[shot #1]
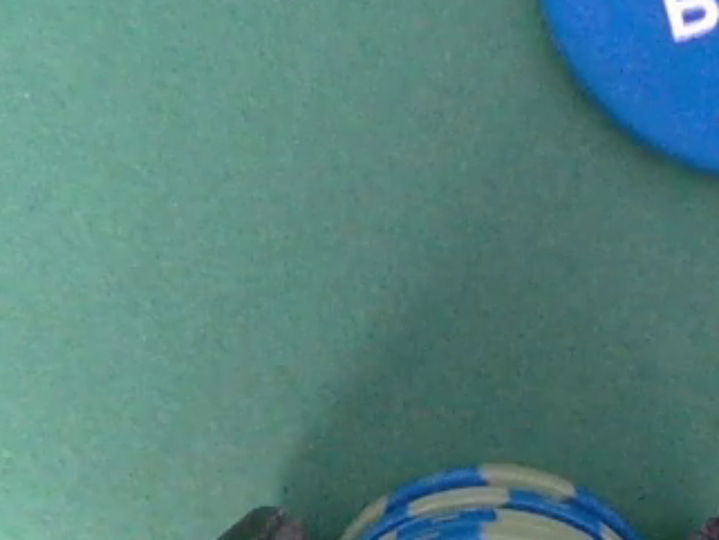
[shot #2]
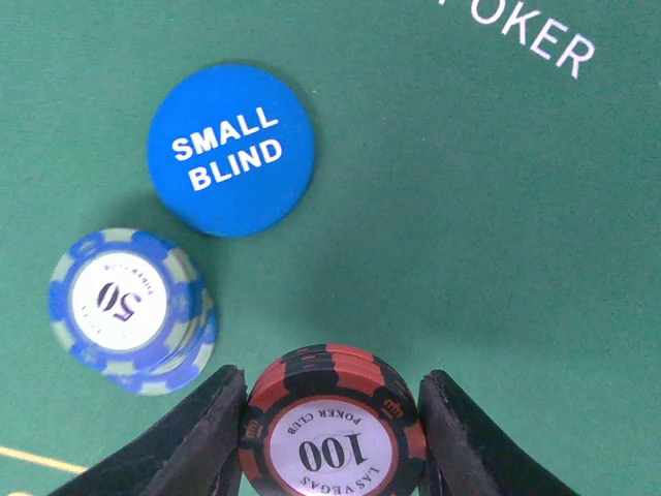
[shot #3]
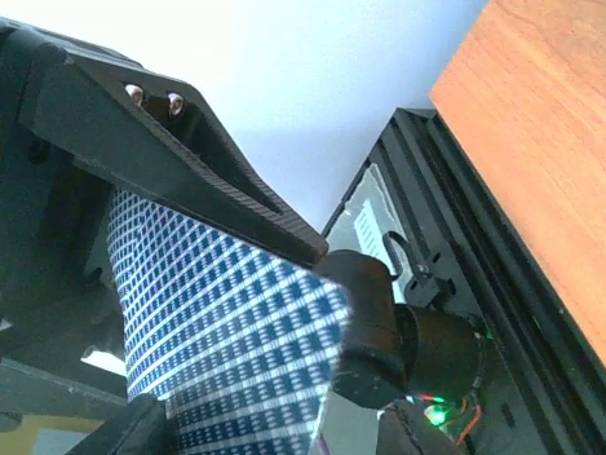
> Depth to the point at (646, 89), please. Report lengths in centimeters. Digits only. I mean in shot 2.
11.3
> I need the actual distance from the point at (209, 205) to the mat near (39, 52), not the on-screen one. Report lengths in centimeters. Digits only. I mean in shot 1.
2.4
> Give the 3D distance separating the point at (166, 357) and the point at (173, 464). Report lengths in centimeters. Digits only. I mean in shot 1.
1.2
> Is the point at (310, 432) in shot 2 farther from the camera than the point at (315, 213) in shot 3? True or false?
False.
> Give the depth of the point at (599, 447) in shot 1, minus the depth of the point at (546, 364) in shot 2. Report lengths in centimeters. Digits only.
-2.4
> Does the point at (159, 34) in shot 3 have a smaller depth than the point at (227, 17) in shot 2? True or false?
False.
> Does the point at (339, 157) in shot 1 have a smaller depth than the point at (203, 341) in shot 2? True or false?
True.
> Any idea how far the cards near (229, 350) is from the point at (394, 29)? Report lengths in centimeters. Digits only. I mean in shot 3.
49.4
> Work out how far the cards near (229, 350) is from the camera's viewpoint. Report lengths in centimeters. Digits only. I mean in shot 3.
8.6
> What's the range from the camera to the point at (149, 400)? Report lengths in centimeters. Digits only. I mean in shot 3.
8.4
